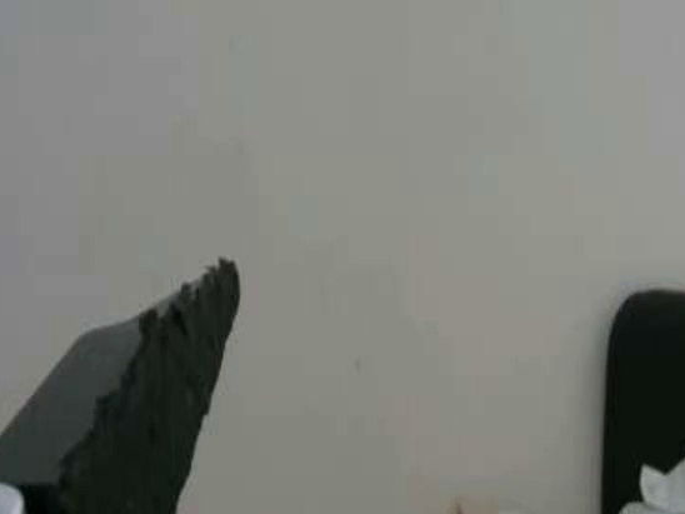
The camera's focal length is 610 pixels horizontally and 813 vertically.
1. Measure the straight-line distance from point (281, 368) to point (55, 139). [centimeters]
53.2 centimeters
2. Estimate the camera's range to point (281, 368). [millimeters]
1206 millimeters
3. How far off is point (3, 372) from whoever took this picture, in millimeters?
1243 millimeters
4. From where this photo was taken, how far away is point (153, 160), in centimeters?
123.5 centimeters
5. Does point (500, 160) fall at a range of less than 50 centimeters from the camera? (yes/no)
no
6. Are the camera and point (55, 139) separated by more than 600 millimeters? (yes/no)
yes
